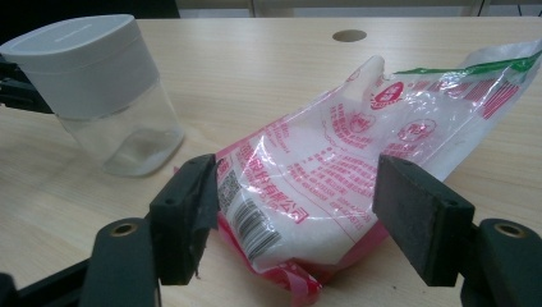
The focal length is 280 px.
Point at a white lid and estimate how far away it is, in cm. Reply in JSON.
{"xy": [83, 59], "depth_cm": 17.4}
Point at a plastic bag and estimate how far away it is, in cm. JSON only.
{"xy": [418, 114], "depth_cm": 16.3}
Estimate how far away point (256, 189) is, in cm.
15.2
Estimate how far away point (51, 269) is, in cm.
19.0
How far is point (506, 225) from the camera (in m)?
0.064
